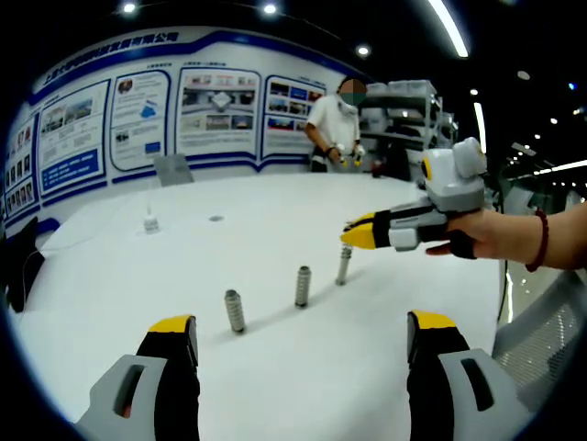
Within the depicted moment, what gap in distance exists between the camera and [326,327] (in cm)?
20.0

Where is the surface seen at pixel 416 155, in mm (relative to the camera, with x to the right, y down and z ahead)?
(2305, -1351, 3101)

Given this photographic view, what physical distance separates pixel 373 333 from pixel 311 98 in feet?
9.213

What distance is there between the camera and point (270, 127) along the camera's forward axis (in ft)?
7.074

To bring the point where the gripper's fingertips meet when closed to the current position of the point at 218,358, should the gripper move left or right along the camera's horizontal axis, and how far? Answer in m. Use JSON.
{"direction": "left", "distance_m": 0.082}

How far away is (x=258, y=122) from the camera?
2.047m

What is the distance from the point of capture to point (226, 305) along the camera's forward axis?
6.51 inches

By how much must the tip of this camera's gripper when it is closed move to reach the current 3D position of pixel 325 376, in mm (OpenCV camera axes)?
(22, 83, 26)

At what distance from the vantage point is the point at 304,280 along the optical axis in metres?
0.213

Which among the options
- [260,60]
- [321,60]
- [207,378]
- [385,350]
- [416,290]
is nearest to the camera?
[207,378]

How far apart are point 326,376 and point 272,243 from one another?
0.273m

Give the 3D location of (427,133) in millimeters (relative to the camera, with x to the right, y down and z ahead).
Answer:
(1407, -994, 1596)

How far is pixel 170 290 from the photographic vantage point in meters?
0.223

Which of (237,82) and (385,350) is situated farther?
(237,82)

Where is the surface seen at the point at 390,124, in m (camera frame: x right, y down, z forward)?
(1.296, -1.418, 2.255)

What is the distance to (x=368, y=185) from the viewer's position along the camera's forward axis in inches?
43.95

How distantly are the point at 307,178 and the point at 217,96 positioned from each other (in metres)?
1.546

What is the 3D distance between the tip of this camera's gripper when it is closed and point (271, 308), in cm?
12.3

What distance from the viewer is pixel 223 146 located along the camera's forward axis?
1944 mm

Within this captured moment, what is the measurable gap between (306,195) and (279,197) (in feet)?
0.376

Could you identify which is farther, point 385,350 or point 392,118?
point 392,118

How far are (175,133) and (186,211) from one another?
1.685 meters

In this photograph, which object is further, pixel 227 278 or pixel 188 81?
pixel 188 81

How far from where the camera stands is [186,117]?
155.4 cm

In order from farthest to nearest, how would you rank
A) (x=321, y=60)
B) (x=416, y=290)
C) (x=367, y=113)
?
(x=367, y=113) → (x=321, y=60) → (x=416, y=290)

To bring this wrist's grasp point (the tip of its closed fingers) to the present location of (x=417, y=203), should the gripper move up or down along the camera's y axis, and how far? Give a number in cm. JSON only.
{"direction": "up", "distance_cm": 8.7}

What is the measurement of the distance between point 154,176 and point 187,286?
2030mm
